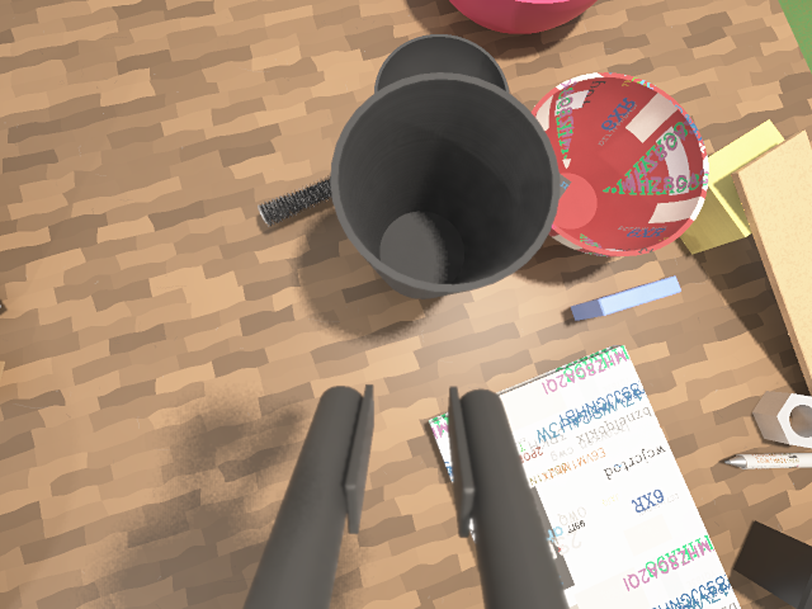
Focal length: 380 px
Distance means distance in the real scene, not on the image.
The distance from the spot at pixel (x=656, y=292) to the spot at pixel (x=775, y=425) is 4.9 in.
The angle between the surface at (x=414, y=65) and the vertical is 25°.
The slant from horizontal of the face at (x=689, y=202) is 76°.
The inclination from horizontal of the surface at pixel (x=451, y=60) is 66°.
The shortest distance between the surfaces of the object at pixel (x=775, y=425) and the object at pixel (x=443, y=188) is 8.4 in.
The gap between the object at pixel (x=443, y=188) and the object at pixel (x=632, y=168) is 0.7 in.
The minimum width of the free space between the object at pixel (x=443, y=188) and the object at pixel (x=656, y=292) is 2.8 in.
